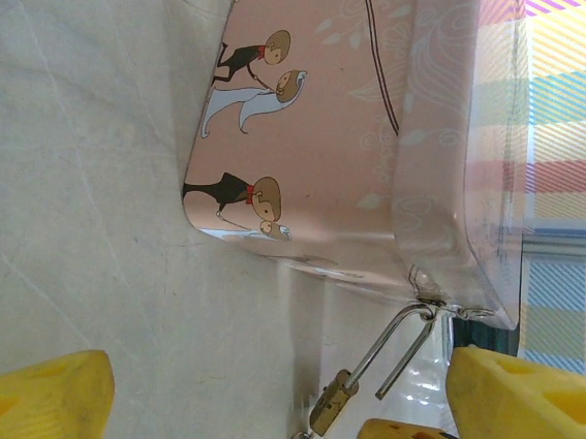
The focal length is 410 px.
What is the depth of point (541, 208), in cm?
72.0
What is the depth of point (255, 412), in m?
0.174
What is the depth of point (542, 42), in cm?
45.1
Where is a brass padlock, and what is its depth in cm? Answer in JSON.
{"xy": [335, 397], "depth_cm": 19.8}
